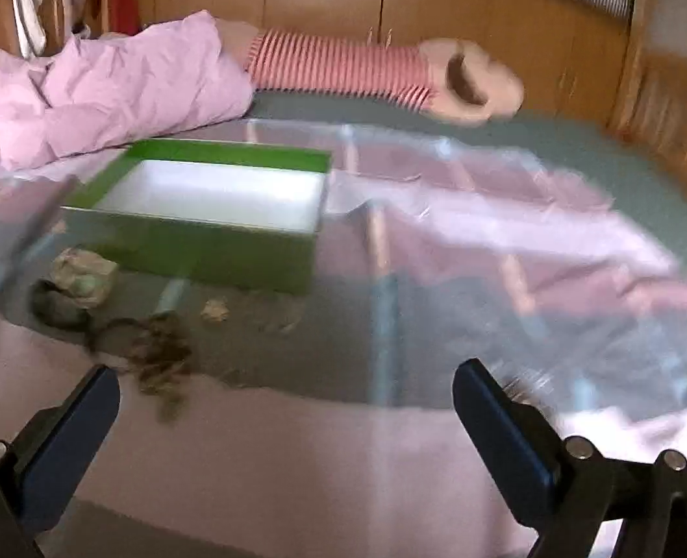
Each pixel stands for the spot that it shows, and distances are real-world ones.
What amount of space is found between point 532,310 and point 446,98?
0.746 metres

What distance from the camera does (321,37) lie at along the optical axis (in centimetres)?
113.1

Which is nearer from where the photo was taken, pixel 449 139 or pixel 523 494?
pixel 523 494

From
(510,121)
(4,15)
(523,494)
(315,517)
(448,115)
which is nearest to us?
(523,494)

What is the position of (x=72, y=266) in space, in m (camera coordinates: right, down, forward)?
(-0.249, -0.008, 0.309)

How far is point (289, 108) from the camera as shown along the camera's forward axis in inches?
34.66

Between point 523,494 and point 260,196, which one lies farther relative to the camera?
point 260,196

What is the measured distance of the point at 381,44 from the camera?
1.155m

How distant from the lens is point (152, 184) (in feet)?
1.697

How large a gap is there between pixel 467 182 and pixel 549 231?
17.0cm

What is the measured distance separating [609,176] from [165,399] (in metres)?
1.090

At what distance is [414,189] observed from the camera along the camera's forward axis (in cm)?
60.9

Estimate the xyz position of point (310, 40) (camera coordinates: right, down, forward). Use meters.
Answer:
(-0.076, -0.684, 1.002)

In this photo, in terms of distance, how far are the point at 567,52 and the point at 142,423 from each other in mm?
1657

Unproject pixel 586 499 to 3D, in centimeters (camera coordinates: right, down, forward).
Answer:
(4.7, 4.2, 5.7)

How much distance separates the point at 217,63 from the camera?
0.704 metres

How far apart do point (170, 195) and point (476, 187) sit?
1.629ft

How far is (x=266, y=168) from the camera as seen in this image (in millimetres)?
516

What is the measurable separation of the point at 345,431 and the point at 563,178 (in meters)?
0.726

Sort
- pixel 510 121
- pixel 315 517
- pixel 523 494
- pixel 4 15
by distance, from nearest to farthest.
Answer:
pixel 523 494
pixel 315 517
pixel 4 15
pixel 510 121

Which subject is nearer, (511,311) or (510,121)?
(511,311)

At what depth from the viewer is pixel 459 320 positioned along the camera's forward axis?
39.0cm

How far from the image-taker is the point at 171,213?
1.567ft
